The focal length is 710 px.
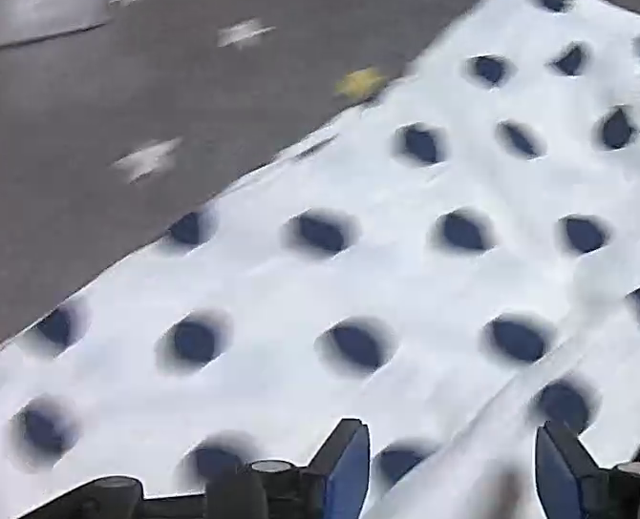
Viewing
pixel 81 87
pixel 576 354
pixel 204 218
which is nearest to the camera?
pixel 576 354

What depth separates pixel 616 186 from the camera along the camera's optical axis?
0.914ft

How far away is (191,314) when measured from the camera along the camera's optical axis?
0.813ft

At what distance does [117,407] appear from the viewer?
225 mm

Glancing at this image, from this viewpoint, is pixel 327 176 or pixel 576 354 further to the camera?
pixel 327 176

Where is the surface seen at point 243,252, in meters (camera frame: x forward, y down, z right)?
(0.263, -0.003, -0.029)

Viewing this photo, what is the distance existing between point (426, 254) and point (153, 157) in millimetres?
133

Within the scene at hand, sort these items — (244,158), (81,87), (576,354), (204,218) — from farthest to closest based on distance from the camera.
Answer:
(81,87), (244,158), (204,218), (576,354)

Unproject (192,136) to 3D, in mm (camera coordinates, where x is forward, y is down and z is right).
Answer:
(317, -55, -59)

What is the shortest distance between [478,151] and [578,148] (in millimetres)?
47

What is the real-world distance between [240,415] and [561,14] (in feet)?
0.825

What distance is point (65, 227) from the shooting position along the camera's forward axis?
288 mm

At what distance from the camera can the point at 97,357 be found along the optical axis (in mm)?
237

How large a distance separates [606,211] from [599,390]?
9.1cm

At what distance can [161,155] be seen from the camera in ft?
1.016

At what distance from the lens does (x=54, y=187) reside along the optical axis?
30.3 cm

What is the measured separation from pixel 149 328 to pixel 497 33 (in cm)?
21.6

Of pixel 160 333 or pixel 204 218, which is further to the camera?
pixel 204 218

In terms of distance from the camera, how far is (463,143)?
0.291 metres

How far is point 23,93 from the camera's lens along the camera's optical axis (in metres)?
0.345

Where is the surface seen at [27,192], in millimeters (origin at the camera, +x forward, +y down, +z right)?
(302, -30, -134)

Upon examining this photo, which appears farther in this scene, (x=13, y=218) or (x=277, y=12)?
(x=277, y=12)

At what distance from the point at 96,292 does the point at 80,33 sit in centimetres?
19.3
